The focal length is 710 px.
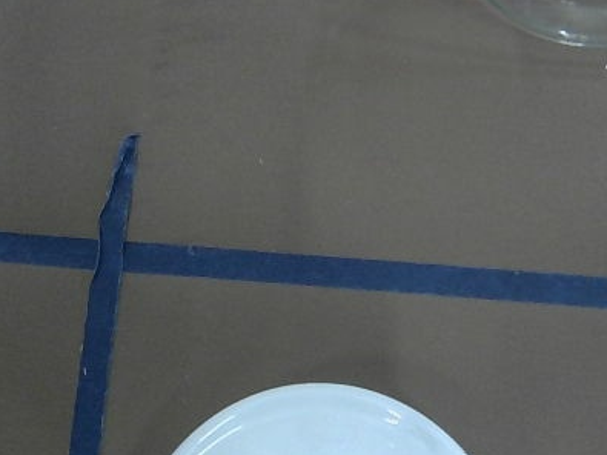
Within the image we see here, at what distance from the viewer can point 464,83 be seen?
22.9cm

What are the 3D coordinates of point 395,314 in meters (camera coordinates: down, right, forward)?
(0.027, 0.028, 0.218)

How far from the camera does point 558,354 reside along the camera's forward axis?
8.42 inches

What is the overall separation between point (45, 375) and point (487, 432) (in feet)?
0.45

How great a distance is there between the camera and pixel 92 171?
0.755 feet

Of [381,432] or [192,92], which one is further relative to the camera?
[192,92]

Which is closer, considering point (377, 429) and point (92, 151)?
point (377, 429)

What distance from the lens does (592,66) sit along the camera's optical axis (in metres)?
0.23

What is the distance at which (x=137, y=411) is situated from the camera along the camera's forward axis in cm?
21.7

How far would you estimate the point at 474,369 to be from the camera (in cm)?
21.4

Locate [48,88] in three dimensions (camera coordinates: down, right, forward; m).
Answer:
(-0.045, -0.083, 0.236)

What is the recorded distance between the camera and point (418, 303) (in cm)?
21.9

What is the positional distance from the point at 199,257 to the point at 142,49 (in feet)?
0.23

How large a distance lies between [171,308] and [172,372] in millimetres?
20

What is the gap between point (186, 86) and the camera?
23.3 centimetres

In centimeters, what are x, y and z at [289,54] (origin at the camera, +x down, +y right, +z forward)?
(-5.6, -0.4, 23.4)

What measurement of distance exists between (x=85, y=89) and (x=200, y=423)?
0.11 m

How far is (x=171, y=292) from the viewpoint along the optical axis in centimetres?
22.3

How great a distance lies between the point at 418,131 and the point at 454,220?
3.1cm

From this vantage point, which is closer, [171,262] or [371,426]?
[371,426]

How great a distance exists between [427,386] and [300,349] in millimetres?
40
